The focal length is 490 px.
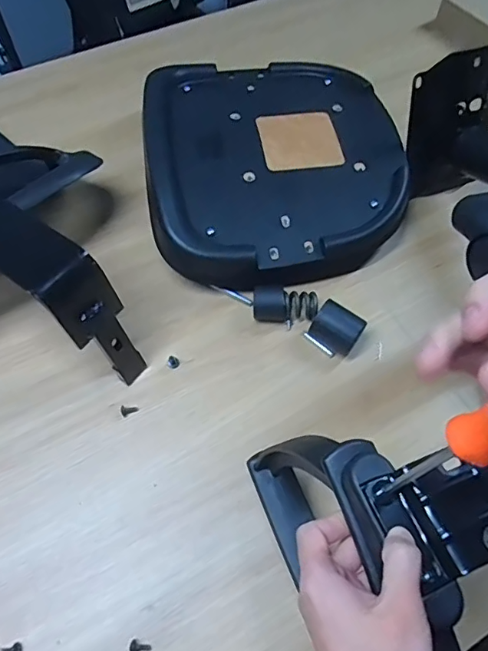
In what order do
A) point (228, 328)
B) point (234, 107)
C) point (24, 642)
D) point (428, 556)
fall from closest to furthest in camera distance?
1. point (428, 556)
2. point (24, 642)
3. point (228, 328)
4. point (234, 107)

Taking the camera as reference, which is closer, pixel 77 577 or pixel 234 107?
pixel 77 577

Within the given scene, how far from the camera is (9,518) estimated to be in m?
0.586

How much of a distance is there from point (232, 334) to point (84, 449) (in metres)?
0.253

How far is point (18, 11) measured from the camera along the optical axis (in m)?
1.221

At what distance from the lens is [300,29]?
1559 mm

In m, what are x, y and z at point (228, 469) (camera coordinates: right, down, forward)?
(-0.020, 0.181, 0.622)

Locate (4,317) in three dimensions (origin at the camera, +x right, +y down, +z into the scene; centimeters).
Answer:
(-36.1, -1.2, 74.3)

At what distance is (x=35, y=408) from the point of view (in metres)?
0.658

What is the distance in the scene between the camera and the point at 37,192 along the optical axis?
2.386 ft

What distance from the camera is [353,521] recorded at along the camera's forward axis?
0.347m

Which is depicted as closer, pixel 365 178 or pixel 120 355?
pixel 120 355

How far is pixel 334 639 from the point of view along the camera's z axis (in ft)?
0.928

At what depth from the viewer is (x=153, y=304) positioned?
2.420 ft

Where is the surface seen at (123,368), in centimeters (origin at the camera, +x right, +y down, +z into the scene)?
(-15.7, 5.6, 64.5)

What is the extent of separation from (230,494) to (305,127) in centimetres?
59.5

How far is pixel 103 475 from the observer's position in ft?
2.003

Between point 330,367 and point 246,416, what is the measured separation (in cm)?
13.8

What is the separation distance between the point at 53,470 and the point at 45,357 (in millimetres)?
166

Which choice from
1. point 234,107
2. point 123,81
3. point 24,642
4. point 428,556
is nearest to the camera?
point 428,556

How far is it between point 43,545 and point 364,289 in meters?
0.564

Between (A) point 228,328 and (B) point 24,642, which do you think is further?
(A) point 228,328

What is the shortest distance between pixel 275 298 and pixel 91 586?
0.417m
